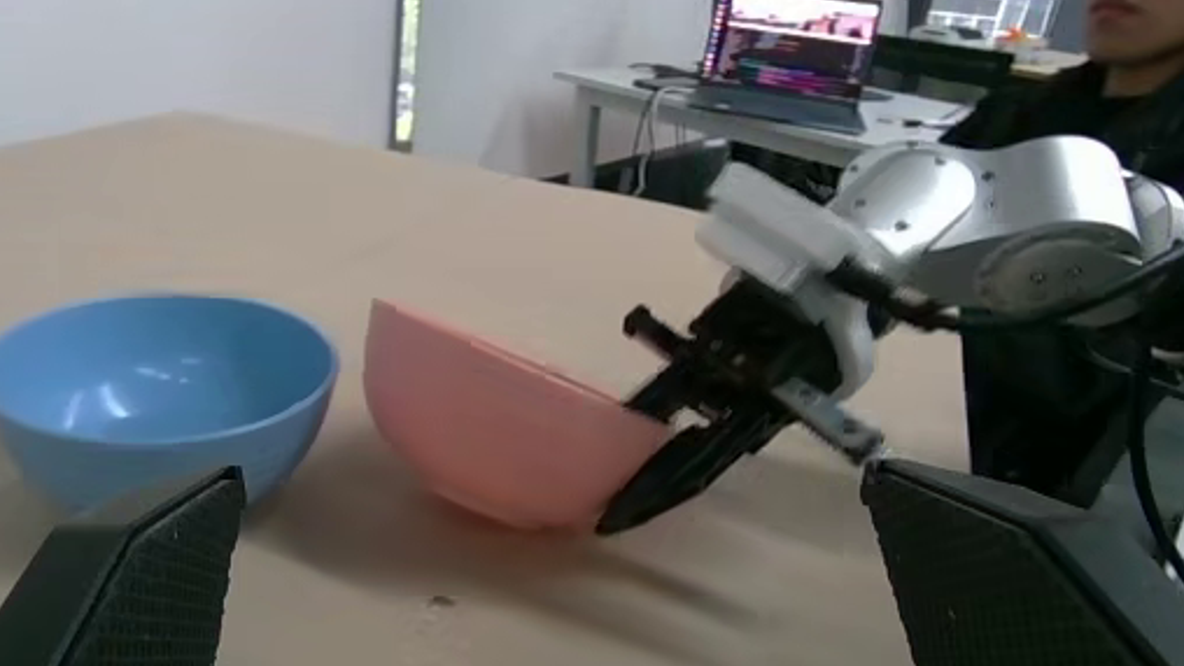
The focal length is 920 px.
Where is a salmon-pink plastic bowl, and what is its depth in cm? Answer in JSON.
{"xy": [509, 438], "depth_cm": 31.1}
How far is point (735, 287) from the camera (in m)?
0.328
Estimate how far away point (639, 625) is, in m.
0.309
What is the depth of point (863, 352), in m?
0.313
